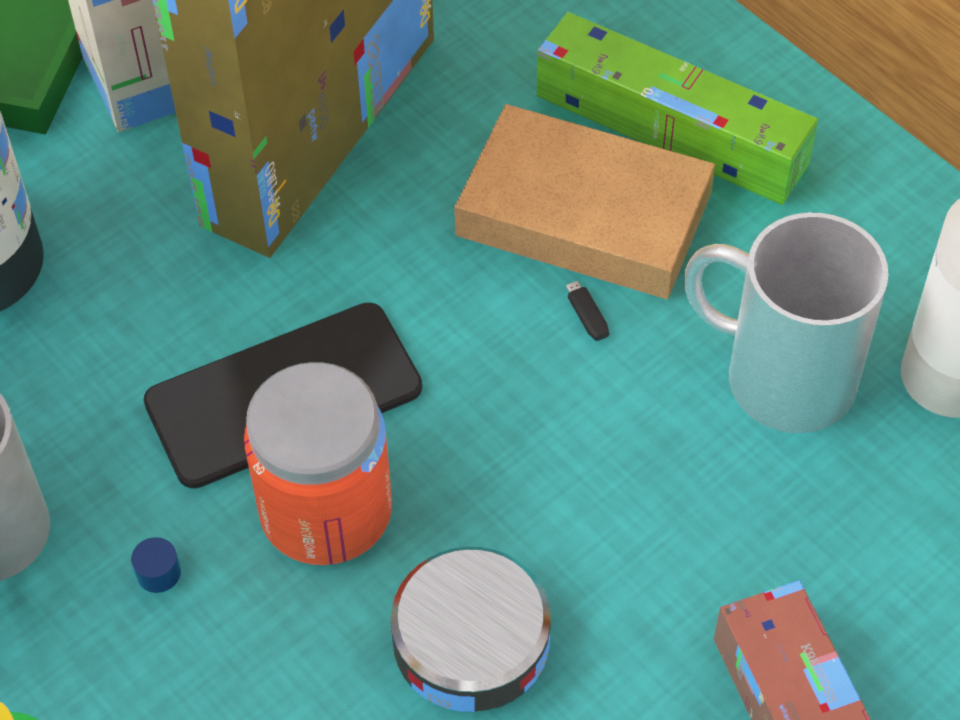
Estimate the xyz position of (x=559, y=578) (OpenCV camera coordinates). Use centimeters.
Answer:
(4.4, 12.1, 110.1)

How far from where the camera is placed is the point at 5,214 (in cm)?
115.2

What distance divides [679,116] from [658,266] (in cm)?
11.0

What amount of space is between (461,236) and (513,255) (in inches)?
1.38

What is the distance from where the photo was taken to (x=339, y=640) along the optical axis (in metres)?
1.081

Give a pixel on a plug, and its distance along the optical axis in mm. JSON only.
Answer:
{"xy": [587, 311], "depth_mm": 1192}

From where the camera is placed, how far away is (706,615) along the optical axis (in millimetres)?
1088

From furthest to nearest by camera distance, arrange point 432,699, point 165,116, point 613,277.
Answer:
point 165,116 > point 613,277 > point 432,699

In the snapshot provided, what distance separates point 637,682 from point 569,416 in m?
0.172

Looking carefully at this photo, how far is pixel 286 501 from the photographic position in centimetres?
104.7

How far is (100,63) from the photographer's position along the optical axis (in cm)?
123.1

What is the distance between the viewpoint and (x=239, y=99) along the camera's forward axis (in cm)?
110.4

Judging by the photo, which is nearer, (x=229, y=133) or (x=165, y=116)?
(x=229, y=133)

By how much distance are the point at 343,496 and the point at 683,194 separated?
1.019ft

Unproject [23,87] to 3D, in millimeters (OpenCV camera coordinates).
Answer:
(-299, -179, 1300)

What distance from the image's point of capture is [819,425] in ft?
3.768

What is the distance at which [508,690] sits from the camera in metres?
1.041

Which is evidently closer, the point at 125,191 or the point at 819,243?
the point at 819,243
